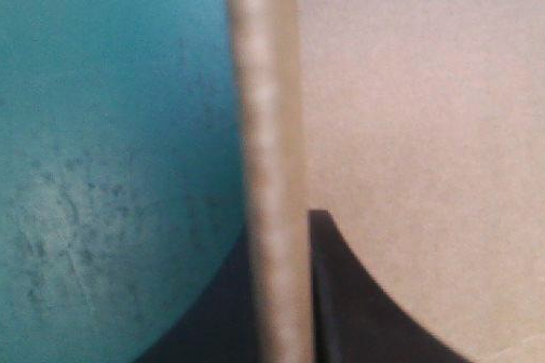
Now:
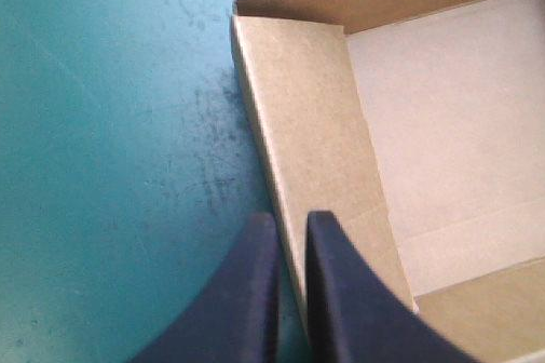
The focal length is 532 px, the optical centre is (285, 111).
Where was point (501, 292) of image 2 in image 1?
out of view
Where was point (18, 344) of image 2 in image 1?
out of view
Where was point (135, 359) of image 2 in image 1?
on the gripper
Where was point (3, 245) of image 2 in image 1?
out of view
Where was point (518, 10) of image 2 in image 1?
out of view
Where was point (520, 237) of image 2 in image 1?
out of view
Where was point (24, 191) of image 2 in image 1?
out of view
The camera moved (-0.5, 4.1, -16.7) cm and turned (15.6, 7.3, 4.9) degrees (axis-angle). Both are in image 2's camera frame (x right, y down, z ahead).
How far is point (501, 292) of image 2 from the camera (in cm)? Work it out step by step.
Same point in image 1: out of view, so can't triangulate
Estimated depth ≈ 30.9 cm
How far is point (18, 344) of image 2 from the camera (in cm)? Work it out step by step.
Same point in image 1: out of view, so can't triangulate
Estimated depth ≈ 31.8 cm
